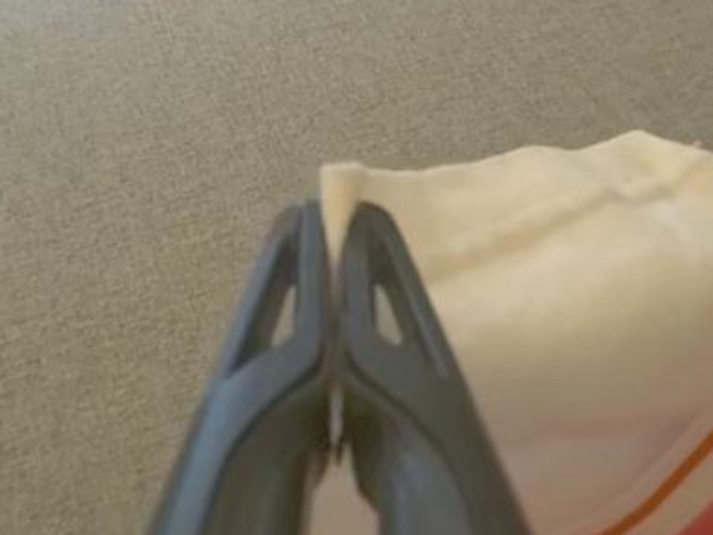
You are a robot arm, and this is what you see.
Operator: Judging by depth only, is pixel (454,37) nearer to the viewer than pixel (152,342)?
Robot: No
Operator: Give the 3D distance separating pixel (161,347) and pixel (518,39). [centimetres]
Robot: 14.8 cm
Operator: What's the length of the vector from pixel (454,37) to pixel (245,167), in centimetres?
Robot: 8.4 cm
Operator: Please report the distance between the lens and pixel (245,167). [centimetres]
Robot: 25.4 cm
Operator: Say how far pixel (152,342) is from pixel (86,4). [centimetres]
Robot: 14.7 cm
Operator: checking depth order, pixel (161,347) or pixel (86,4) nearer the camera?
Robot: Pixel (161,347)
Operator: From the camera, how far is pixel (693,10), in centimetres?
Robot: 28.6 cm
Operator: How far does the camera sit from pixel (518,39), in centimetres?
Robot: 28.0 cm
